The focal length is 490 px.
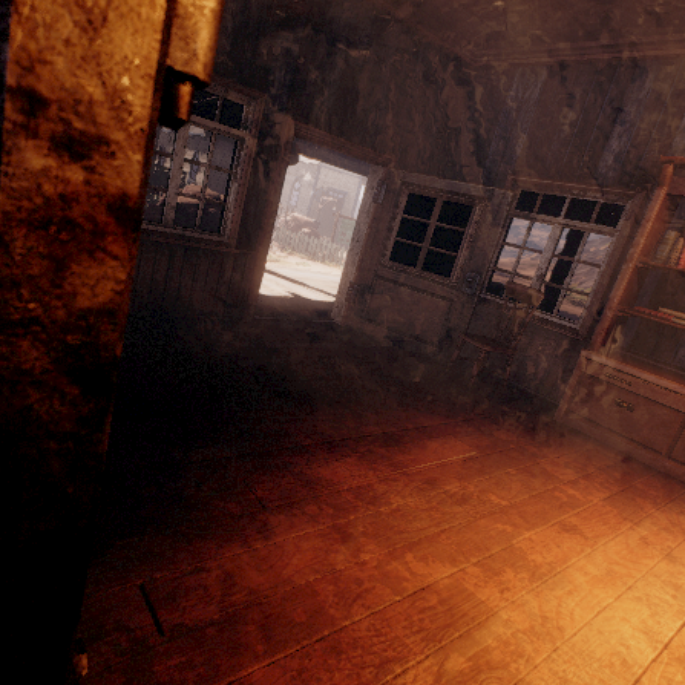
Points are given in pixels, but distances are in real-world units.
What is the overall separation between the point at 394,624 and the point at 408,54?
6214mm

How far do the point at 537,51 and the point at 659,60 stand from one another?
1365 millimetres

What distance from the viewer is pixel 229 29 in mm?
4559

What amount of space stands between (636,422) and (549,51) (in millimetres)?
4387

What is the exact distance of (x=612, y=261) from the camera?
5575 millimetres

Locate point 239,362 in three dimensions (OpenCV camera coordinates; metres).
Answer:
(-0.96, 0.18, 4.44)

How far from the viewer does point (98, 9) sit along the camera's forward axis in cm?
35

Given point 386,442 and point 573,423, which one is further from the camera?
point 573,423

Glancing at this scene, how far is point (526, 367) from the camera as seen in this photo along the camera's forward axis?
6270 millimetres

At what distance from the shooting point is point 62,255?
39 cm

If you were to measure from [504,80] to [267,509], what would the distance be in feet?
20.9

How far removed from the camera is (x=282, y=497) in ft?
8.66

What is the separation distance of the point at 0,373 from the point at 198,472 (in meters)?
2.39

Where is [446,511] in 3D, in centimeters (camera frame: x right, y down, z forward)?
(60, 101, 301)

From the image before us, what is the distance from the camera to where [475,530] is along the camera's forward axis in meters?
2.90

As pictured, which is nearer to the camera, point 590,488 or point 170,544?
point 170,544

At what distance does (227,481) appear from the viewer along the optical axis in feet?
8.61

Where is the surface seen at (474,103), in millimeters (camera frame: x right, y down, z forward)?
(1756, -3255, 6859)

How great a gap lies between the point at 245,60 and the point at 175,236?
1.88m

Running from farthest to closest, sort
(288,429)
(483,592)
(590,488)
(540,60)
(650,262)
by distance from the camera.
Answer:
(540,60)
(650,262)
(590,488)
(288,429)
(483,592)

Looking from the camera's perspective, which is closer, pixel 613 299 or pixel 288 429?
pixel 288 429

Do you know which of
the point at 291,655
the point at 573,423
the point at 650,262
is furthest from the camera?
the point at 573,423

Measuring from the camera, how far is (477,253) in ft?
19.7
